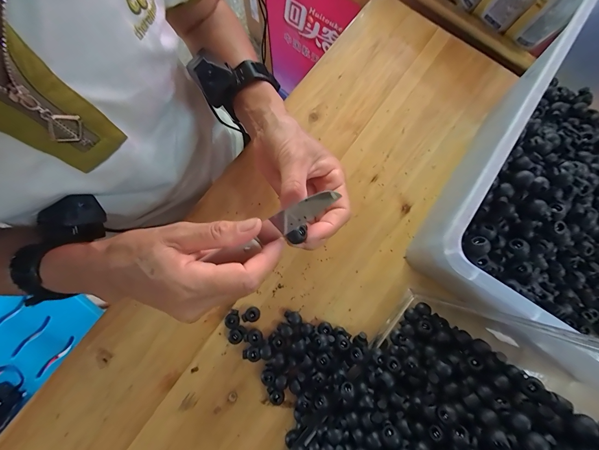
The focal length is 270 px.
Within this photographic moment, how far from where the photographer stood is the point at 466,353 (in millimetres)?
251

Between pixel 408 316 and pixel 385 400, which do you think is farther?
pixel 408 316

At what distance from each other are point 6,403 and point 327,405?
679mm

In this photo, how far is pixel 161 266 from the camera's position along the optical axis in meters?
0.181

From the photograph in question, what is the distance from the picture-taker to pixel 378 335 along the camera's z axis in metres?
0.304

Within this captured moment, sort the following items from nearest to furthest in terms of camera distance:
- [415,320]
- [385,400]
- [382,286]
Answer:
[385,400], [415,320], [382,286]

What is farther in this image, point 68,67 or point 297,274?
point 297,274

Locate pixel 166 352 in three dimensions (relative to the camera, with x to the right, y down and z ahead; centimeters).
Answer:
(-14.1, 13.5, 29.2)

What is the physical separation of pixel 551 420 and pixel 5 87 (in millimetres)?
415

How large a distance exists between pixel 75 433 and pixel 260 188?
0.316 m

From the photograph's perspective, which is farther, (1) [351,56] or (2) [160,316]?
(1) [351,56]

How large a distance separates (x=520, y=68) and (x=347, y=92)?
0.246 meters

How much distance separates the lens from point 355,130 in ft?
1.156

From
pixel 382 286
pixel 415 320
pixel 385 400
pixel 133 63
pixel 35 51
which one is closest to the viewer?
pixel 35 51

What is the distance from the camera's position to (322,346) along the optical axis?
0.914ft

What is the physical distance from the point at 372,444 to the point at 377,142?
0.319 meters

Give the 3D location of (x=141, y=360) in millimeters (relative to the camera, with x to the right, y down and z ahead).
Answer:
(-166, 142, 288)

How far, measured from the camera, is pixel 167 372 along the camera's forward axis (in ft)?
0.940

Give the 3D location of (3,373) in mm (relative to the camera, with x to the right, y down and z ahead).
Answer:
(-606, 304, 562)

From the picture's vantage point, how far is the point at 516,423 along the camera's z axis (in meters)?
0.208

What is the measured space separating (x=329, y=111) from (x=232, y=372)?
330 mm

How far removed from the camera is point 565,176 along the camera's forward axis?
0.228 m

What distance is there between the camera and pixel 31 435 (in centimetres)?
27.1
